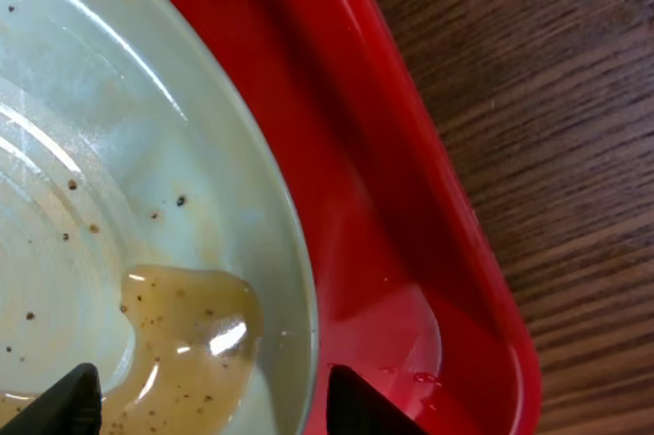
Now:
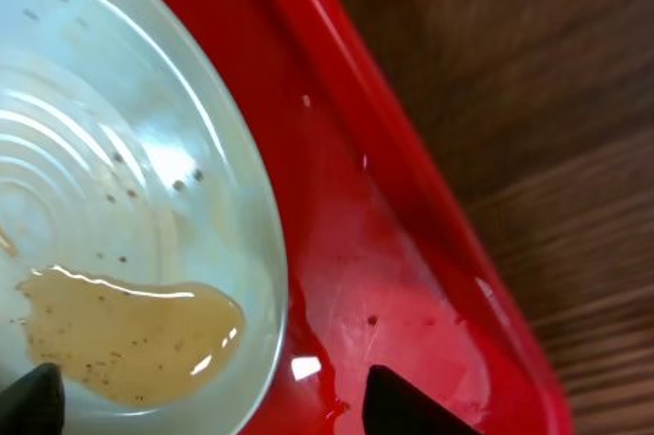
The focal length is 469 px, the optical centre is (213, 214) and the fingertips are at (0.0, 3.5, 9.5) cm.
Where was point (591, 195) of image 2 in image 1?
[567, 115]
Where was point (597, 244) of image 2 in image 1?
[568, 175]
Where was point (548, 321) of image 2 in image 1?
[510, 272]
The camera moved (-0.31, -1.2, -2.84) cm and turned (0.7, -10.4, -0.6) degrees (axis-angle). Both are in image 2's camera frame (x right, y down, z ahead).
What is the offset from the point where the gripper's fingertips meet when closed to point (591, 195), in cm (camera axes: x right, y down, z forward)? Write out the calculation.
In image 1: (567, 115)
Lens distortion: small
Without the rotation = (567, 115) rotated by (-0.7, 10.4, 0.6) degrees = (724, 109)
Disparity in x = 724 − 591 = 133 px
Pixels from centre = 724 − 213 = 511 px
Depth = (focal length × move right − pixels from centre × move ahead) ÷ disparity = (469 × (-0.31) − 511 × (-2.84)) ÷ 133 = (-145.39 − (-1451.24)) ÷ 133 = 1305.85 ÷ 133 = 9.8 cm
Right of the camera = (x − centre x) × depth ÷ focal length = (591 − 213) × 9.8 ÷ 469 = 7.9 cm
Down from the camera = (y − centre y) × depth ÷ focal length = (195 − 214) × 9.8 ÷ 469 = -0.4 cm
Offset = (right, down, depth) − fingertips = (7.9, -0.4, 9.8) − (0.0, 3.5, 9.5) = (7.9, -3.9, 0.3) cm
Between the fingers? no
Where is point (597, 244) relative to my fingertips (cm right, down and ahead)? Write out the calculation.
In image 1: (568, 175)
Lens distortion: small
Without the rotation = (568, 175) rotated by (-0.7, 10.4, 0.6) degrees = (725, 179)
Disparity in x = 725 − 597 = 128 px
Pixels from centre = 725 − 213 = 512 px
Depth = (focal length × move right − pixels from centre × move ahead) ÷ disparity = (469 × (-0.31) − 512 × (-2.84)) ÷ 128 = (-145.39 − (-1454.08)) ÷ 128 = 1308.69 ÷ 128 = 10.2 cm
Right of the camera ≈ 8.5 cm
Down from the camera ≈ 0.7 cm
Offset = (right, down, depth) − fingertips = (8.5, 0.7, 10.2) − (0.0, 3.5, 9.5) = (8.5, -2.8, 0.7) cm
Between the fingers? no
